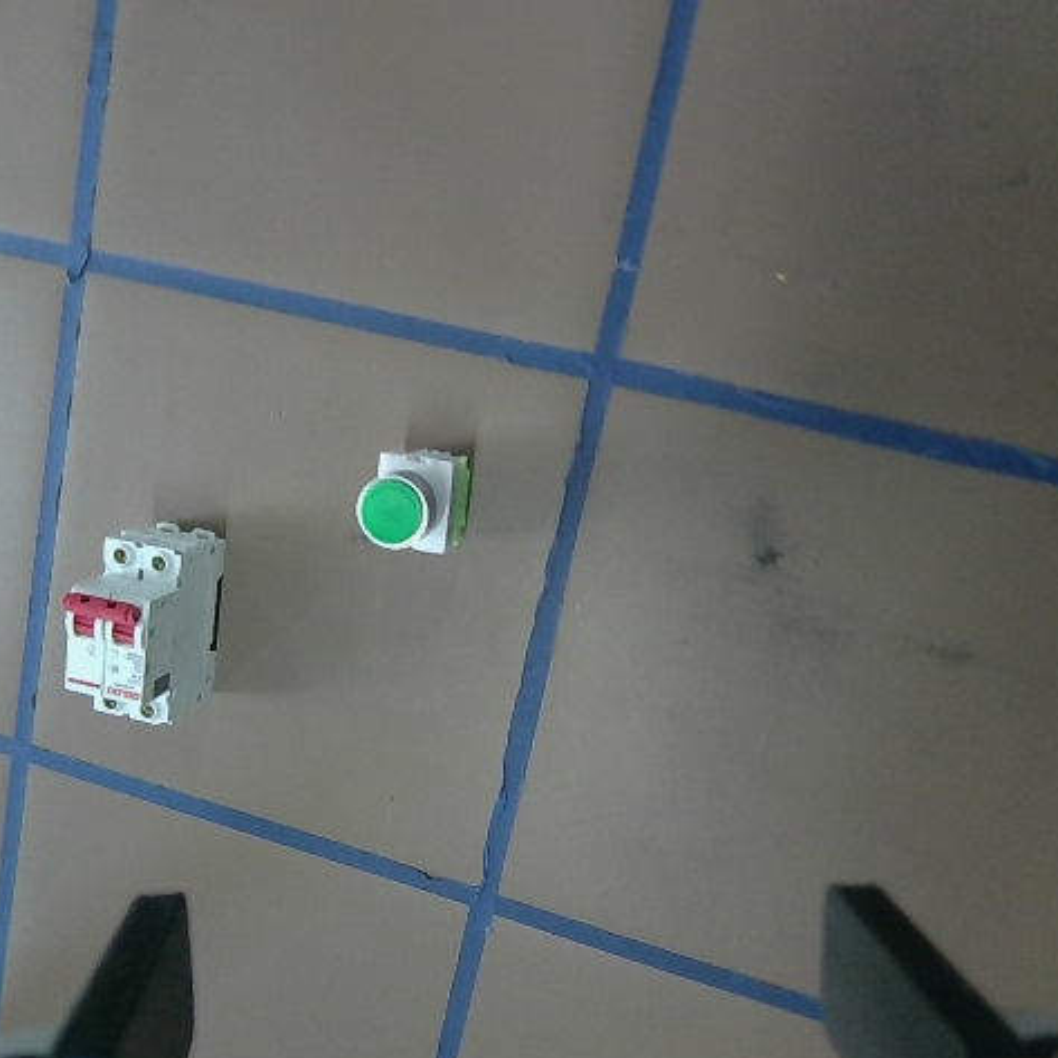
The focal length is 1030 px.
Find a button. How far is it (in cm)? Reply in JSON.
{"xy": [405, 504], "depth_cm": 37.7}
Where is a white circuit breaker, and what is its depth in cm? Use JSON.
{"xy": [150, 622], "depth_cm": 41.1}
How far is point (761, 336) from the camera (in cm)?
39.3
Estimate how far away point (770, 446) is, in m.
0.40
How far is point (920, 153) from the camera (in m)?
0.37
